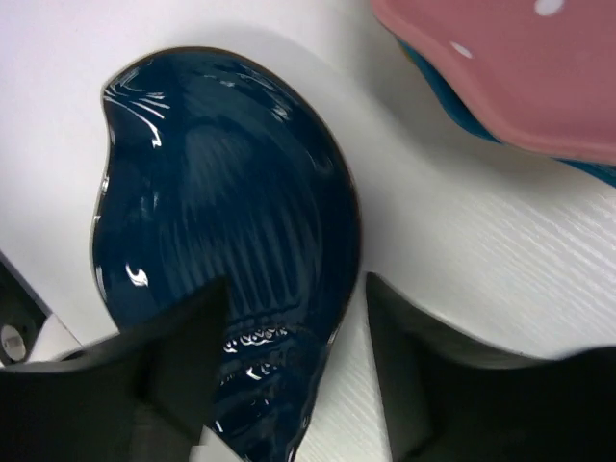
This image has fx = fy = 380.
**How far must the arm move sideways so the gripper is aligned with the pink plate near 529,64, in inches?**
Best guess: 2.5 inches right.

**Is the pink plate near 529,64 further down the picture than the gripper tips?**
No.

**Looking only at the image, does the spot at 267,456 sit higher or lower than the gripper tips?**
The spot at 267,456 is lower in the image.

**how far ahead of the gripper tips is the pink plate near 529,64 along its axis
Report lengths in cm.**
Roughly 1.6 centimeters ahead of the tips.

